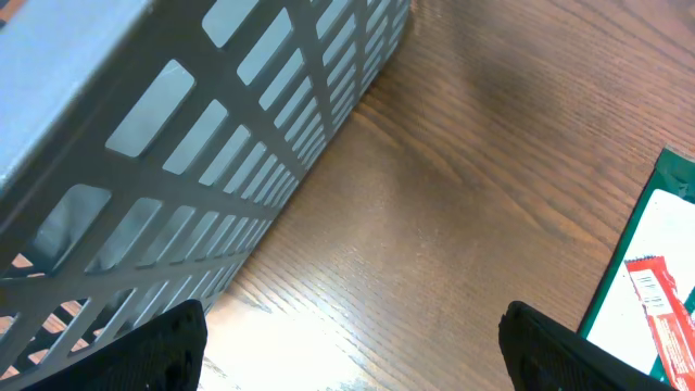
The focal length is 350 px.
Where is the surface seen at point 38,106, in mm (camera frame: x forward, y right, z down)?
(76, -68, -20)

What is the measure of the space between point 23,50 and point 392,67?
0.29m

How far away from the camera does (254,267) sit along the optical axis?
31.2 centimetres

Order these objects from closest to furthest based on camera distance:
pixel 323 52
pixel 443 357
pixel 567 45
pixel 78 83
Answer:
1. pixel 78 83
2. pixel 323 52
3. pixel 443 357
4. pixel 567 45

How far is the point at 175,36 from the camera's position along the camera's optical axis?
3.56 inches

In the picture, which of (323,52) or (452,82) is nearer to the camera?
(323,52)

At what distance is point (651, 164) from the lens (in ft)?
0.99

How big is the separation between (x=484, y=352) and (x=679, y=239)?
0.600 ft

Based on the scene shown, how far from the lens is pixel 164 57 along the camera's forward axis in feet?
0.30

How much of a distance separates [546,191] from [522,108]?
7.8 cm

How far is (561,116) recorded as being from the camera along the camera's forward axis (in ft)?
1.03

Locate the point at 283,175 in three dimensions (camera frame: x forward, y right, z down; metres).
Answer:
(0.244, -0.046, -0.015)

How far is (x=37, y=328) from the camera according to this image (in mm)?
111

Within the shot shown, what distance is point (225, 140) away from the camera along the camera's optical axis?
0.478 feet

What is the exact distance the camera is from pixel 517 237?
0.30 metres

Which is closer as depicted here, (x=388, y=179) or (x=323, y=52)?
(x=323, y=52)

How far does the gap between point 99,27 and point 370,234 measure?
0.830 ft
